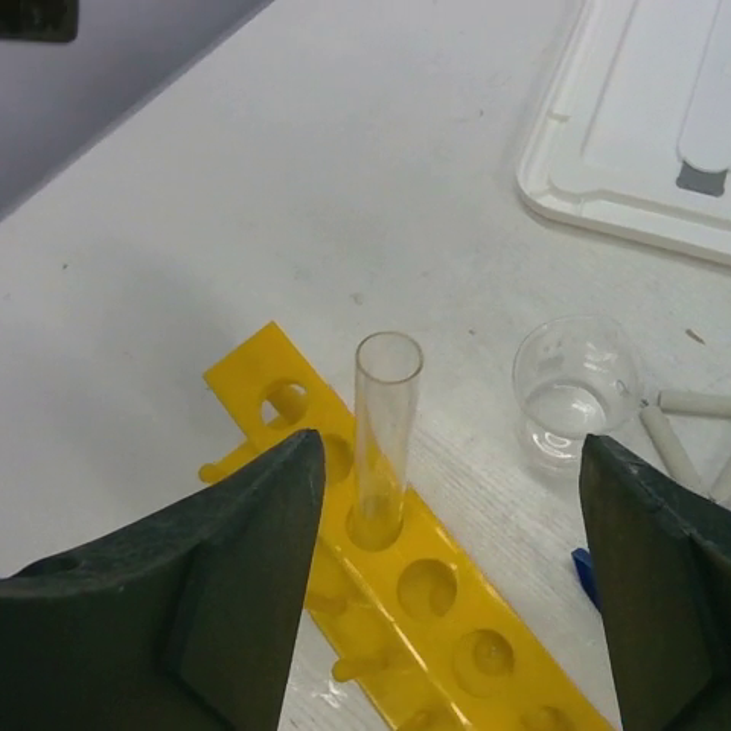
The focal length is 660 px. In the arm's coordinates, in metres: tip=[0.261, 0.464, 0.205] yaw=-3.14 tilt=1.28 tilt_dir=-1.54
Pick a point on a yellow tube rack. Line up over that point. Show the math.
Yellow tube rack: pixel (453, 669)
Spot straight below the gripper: (490, 557)
Gap right in the image ≈ -0.010 m
Gap up in the image ≈ -0.049 m
Image right, in the arm's axes = (cos(yaw), sin(yaw)) = (cos(-3.14), sin(-3.14)) = (-1.000, -0.002)
Image up, in the arm's axes = (-sin(yaw), cos(yaw)) = (0.002, -1.000)
Move = gap right · image right + gap up · image up = -0.010 · (-1.000, -0.002) + (-0.049) · (0.002, -1.000) = (0.010, 0.049) m
Target = tip + move = (0.261, 0.464) + (0.010, 0.049) = (0.271, 0.513) m
Length of the move = √(0.010² + 0.049²) = 0.050 m
Lined up to begin with (within 0.02 m)? 0.050 ≥ 0.02, so no
